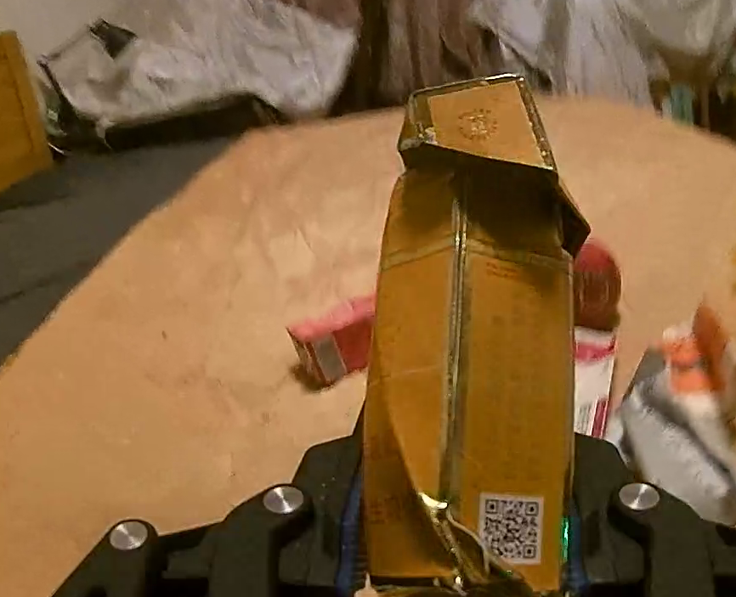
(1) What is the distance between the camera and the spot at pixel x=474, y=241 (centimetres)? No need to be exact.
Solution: 9 centimetres
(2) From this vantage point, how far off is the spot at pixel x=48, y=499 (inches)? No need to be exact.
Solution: 12 inches
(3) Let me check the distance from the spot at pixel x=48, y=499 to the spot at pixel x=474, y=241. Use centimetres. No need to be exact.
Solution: 37 centimetres
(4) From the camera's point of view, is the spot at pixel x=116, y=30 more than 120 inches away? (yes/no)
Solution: no
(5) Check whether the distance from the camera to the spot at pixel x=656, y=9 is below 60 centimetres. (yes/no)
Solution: no
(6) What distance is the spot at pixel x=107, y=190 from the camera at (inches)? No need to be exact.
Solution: 43 inches
